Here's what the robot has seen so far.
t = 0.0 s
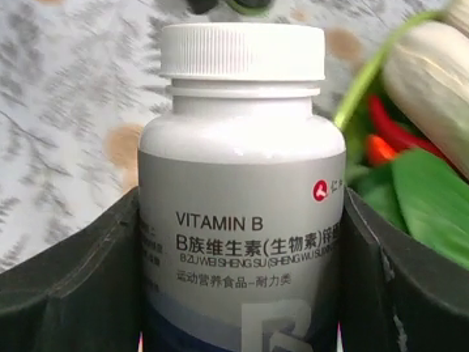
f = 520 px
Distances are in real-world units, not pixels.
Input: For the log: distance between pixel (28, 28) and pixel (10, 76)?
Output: Straight line: 52 millimeters.
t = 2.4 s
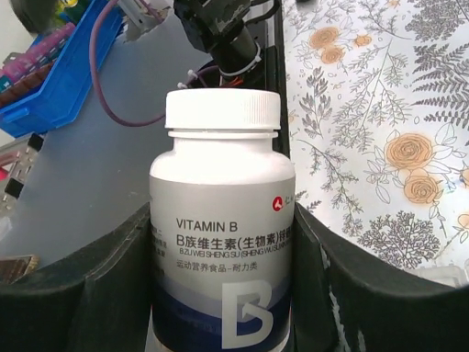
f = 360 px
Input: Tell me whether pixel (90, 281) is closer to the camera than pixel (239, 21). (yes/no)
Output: yes
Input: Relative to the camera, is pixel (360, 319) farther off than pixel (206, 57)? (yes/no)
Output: no
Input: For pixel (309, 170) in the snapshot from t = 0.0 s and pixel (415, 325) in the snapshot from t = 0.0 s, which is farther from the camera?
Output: It's pixel (309, 170) in the snapshot from t = 0.0 s.
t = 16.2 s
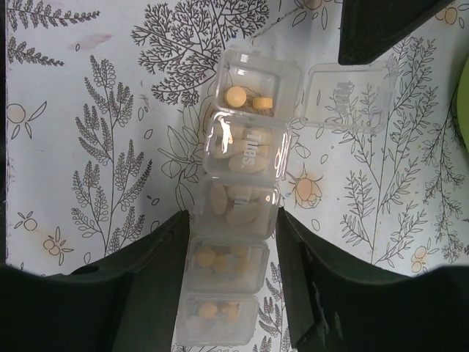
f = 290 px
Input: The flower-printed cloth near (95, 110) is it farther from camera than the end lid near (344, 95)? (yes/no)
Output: no
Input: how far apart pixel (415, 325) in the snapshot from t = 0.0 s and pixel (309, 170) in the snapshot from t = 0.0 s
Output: Straight line: 39 millimeters.
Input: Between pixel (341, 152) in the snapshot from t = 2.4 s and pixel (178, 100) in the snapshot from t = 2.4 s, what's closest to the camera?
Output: Pretty sure it's pixel (178, 100) in the snapshot from t = 2.4 s.
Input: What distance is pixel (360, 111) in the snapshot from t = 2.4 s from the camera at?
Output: That's 380 millimeters.
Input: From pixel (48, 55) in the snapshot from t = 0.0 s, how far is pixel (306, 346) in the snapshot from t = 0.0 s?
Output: 387 millimeters
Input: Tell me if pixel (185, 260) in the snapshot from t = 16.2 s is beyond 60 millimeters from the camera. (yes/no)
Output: yes
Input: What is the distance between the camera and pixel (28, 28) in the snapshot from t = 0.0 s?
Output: It's 440 millimeters away.
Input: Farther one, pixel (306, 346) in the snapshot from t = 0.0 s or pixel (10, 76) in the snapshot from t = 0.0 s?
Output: The farther one is pixel (10, 76) in the snapshot from t = 0.0 s.
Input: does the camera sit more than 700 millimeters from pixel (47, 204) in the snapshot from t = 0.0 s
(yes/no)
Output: no
